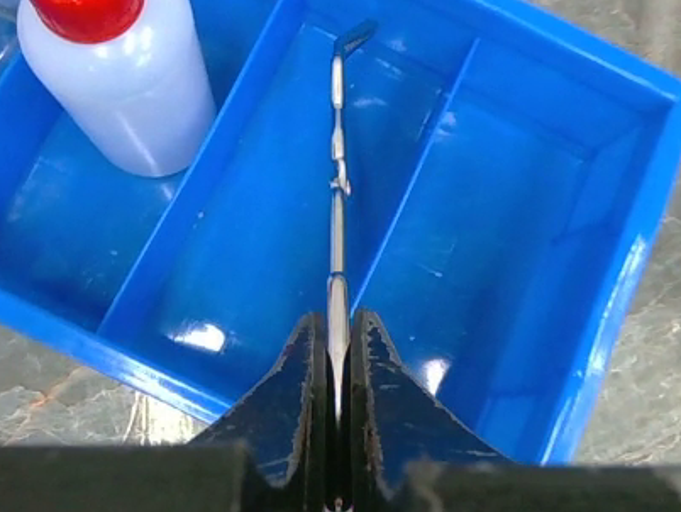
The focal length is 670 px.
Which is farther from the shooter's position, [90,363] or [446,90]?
[446,90]

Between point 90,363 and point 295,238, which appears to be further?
point 295,238

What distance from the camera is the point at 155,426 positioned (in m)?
0.305

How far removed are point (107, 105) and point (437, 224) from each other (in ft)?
0.543

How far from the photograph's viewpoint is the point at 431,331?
1.049 ft

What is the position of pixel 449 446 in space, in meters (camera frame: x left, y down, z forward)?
(-0.013, 0.022, 0.078)

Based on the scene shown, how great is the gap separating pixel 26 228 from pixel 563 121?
25.6 cm

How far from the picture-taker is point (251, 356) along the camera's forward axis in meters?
0.309

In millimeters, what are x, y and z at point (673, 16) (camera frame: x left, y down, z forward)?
(-187, -134, 365)

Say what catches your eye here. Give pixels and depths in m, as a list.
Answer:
- blue bin (595, 263): 0.267 m
- bottle (129, 66): 0.220 m

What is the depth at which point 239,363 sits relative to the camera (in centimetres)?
30.8

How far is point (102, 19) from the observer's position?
0.201m

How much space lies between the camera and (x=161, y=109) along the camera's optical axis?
252 mm

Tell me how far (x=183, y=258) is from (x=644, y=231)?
19.9 cm

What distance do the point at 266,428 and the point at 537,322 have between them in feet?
0.795

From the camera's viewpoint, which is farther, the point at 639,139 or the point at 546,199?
the point at 546,199

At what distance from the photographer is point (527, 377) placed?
11.25 inches

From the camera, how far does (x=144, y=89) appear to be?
23.2 cm
